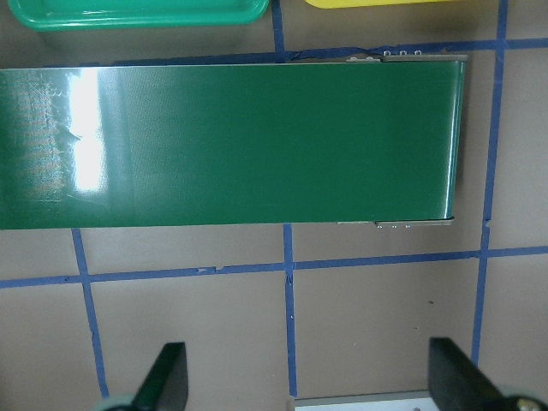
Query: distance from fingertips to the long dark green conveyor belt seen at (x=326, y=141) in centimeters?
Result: 24.9 centimeters
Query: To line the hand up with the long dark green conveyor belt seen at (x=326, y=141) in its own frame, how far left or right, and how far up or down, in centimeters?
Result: 3.5 centimeters right; 9.3 centimeters up
